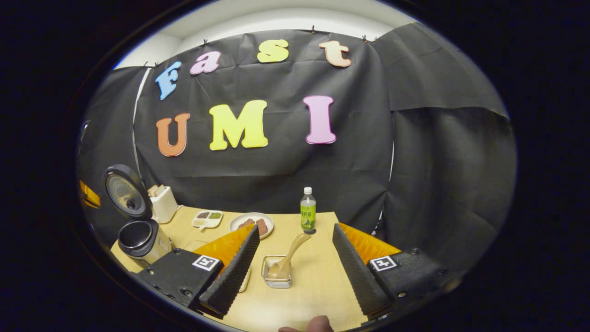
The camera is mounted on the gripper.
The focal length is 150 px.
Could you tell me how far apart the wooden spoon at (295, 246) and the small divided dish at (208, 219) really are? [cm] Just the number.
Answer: 54.0
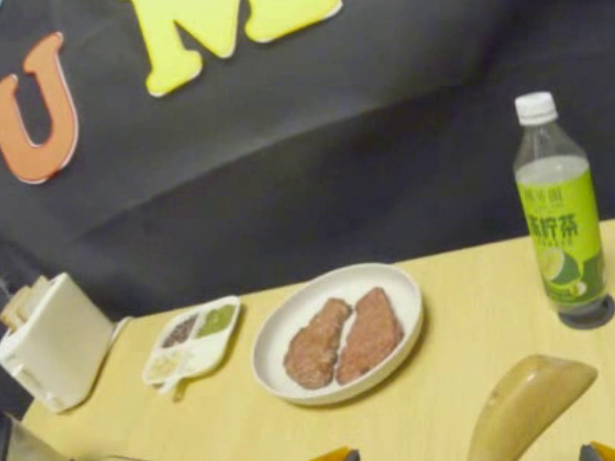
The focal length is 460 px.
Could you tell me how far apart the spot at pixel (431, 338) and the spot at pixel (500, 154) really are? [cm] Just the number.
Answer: 33.7
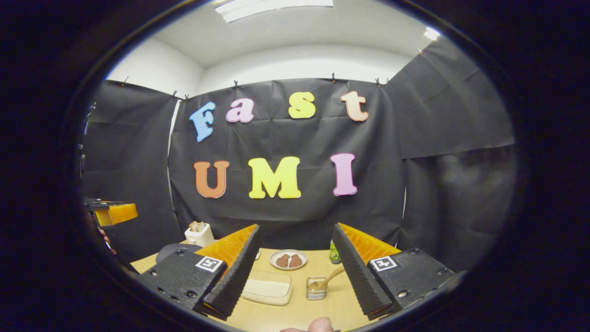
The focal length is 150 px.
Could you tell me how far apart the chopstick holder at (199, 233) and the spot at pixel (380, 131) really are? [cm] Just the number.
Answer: 147.0
